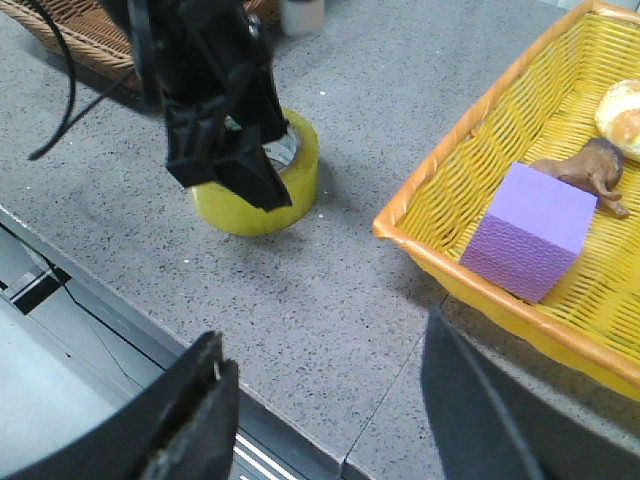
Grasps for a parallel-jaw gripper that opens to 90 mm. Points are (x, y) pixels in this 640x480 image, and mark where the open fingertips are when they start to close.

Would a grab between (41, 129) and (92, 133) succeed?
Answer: Yes

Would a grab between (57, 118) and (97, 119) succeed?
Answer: Yes

